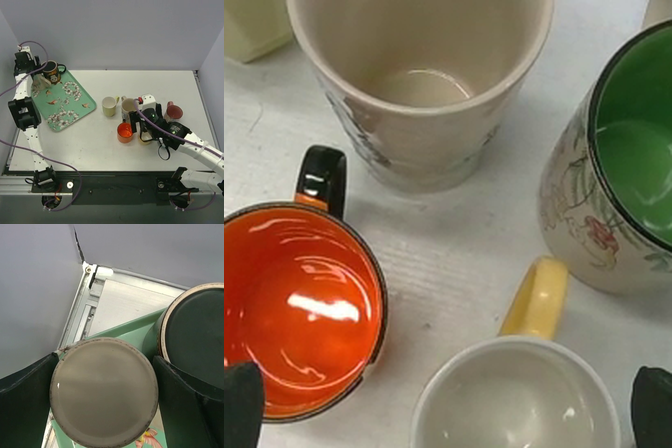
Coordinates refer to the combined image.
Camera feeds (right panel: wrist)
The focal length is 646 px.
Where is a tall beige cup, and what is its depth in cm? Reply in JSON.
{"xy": [419, 23], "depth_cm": 30.4}
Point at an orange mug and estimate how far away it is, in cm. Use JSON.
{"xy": [278, 306], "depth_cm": 33.5}
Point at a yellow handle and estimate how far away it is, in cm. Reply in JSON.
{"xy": [537, 303], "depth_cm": 25.9}
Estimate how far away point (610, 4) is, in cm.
37.2
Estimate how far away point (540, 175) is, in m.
0.36
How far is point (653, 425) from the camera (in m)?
0.13
